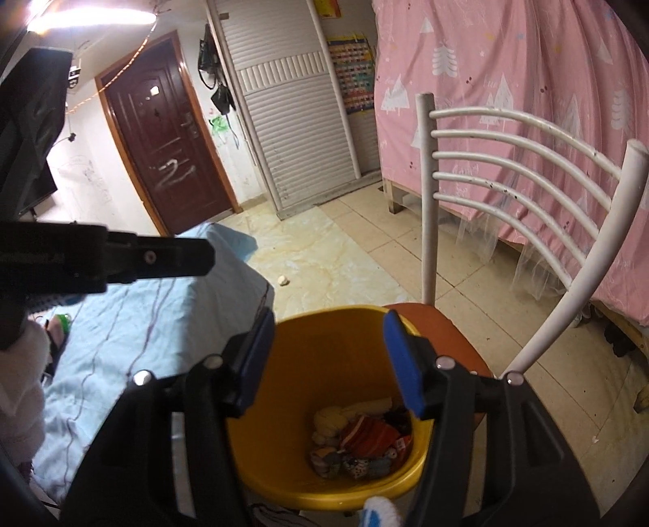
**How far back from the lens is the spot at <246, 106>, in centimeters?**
144.8 cm

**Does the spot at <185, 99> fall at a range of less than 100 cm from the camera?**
no

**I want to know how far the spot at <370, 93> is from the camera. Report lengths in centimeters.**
177.0 cm

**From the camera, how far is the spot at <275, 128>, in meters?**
1.618 m

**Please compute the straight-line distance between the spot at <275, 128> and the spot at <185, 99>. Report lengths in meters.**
1.082 m

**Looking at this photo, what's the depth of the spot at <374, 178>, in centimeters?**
212.9 cm

